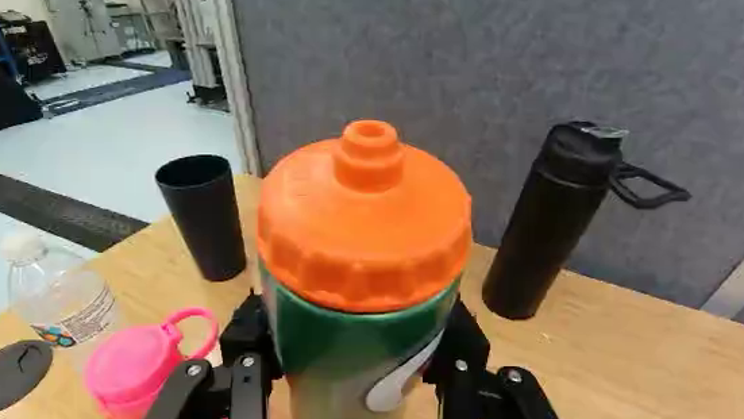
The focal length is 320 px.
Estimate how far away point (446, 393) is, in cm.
11.5
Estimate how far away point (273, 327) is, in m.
0.104
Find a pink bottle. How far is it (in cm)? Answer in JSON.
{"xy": [127, 371], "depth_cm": 19.6}
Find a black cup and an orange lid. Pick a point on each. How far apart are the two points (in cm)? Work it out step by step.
Black cup: at (187, 188), depth: about 37.5 cm
Orange lid: at (363, 218), depth: about 7.8 cm
Difference across the image: about 20.2 cm
Depth difference = 37.5 - 7.8 = 29.7 cm
Distance = sqrt(difference across the image^2 + depth difference^2) = sqrt(20.2^2 + 29.7^2) = 35.9 cm
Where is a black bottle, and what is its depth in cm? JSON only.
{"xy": [579, 164], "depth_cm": 29.7}
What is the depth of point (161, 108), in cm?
329.8
